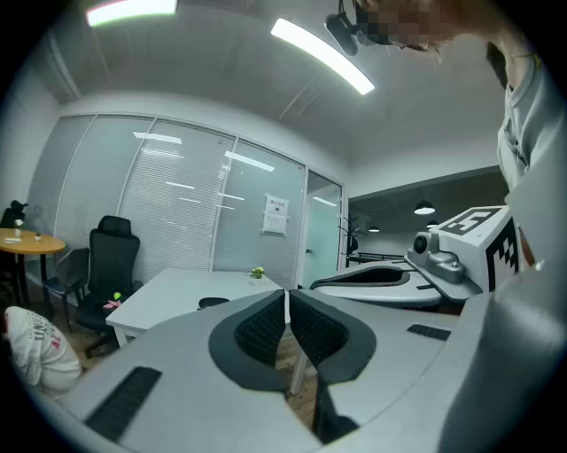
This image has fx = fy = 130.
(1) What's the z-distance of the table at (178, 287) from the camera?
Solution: The camera is 0.67 meters from the table at (178, 287).
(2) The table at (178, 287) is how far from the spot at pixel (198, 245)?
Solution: About 0.60 meters apart.
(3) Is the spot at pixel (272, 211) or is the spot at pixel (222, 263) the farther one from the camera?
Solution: The spot at pixel (272, 211) is further.
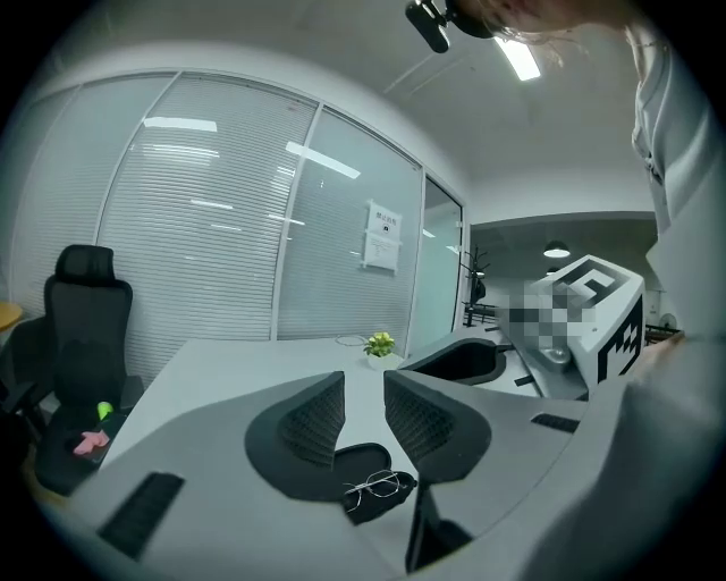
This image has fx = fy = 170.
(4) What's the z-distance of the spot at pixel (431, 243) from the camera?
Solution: The camera is 1.64 meters from the spot at pixel (431, 243).
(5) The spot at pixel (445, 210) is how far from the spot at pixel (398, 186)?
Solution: About 0.83 meters apart.
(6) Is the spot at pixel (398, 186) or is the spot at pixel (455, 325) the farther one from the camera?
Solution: The spot at pixel (455, 325) is further.
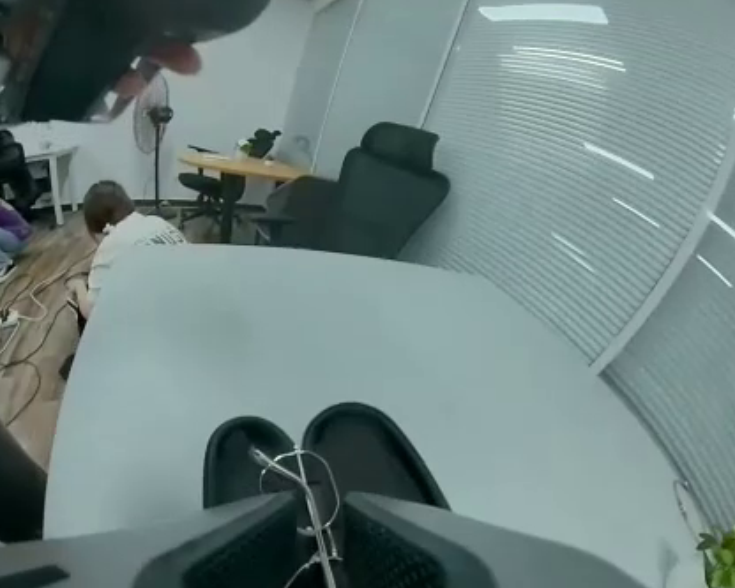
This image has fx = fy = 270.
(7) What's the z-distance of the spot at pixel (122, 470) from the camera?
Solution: The camera is 0.10 meters from the spot at pixel (122, 470).
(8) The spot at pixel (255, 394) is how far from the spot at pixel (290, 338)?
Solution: About 0.09 meters apart.
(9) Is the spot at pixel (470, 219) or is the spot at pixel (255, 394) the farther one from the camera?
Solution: The spot at pixel (470, 219) is further.
